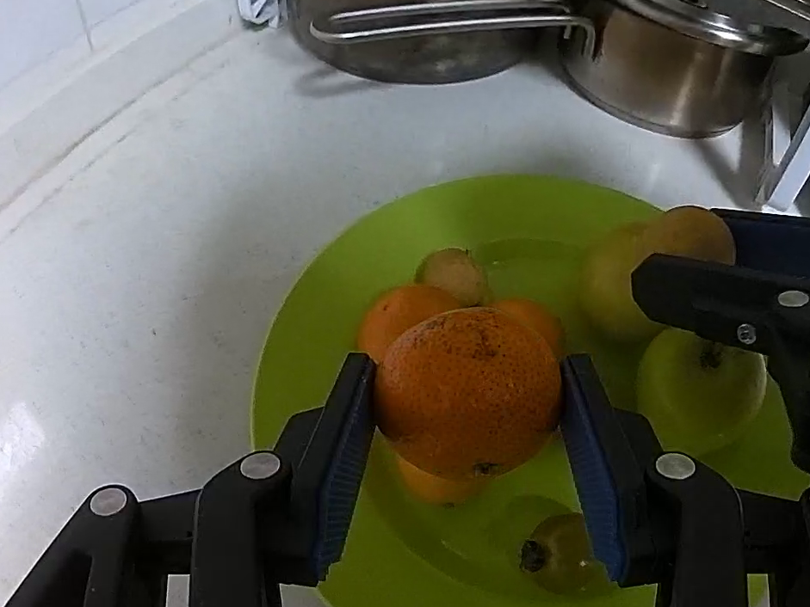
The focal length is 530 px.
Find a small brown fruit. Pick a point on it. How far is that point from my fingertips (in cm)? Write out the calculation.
Where the fingertips would meet: at (467, 371), depth ~ 13.1 cm
Small brown fruit: at (453, 272), depth ~ 20.3 cm
Forward = object depth - fingertip depth = 20.3 - 13.1 = 7.2 cm
Right of the fingertips ~ -0.6 cm
Down from the fingertips ~ -1.9 cm
Straight-line distance = sqrt(forward**2 + right**2 + down**2) = sqrt(7.2**2 + (-0.6)**2 + (-1.9)**2) = 7.5 cm
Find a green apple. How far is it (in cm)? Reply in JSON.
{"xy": [702, 389], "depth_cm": 15.7}
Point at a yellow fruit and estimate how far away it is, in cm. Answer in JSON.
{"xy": [612, 285], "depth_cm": 19.0}
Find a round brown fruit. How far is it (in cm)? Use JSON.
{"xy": [698, 234], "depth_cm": 13.4}
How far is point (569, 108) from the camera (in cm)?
33.4
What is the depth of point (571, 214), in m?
0.247
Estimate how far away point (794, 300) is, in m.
0.095
